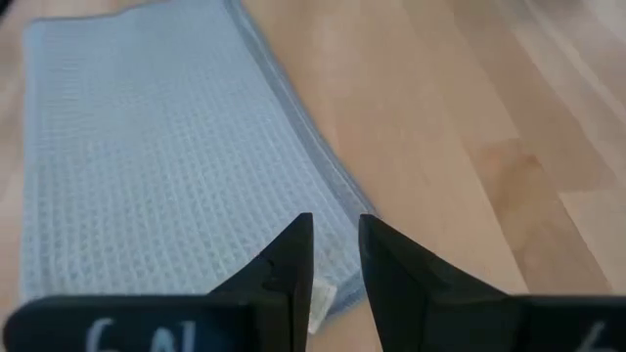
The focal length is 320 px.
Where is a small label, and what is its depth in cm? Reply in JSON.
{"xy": [325, 291], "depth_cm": 17.9}
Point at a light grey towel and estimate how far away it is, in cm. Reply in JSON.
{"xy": [181, 160], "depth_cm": 23.1}
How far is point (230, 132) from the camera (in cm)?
24.5
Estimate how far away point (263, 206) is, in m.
0.21
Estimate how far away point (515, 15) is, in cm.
32.2
